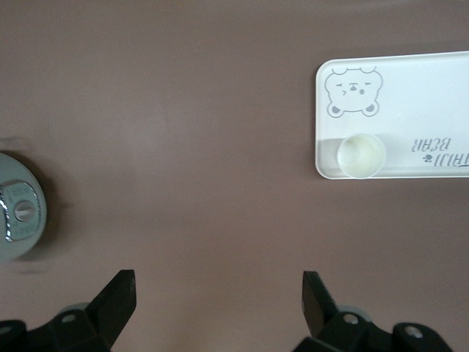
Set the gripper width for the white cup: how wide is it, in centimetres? approx. 8.9 centimeters
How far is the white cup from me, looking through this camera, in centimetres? approx. 54.1 centimeters
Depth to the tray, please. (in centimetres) approx. 52.4 centimeters
